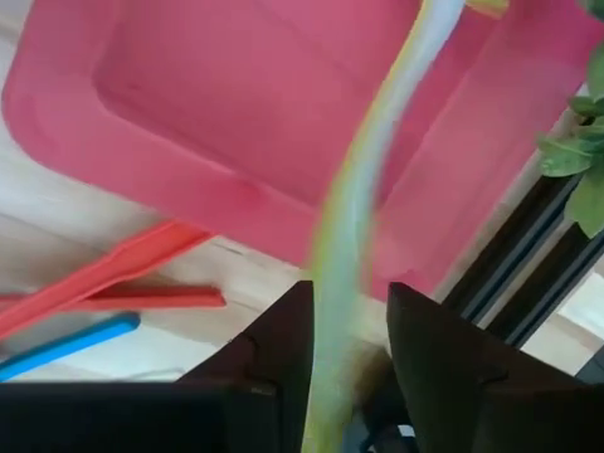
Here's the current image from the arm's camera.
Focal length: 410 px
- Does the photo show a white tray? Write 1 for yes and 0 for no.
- 0
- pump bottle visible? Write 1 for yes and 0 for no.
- 0
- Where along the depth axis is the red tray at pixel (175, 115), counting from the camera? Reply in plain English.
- Somewhere near 19.8 cm.
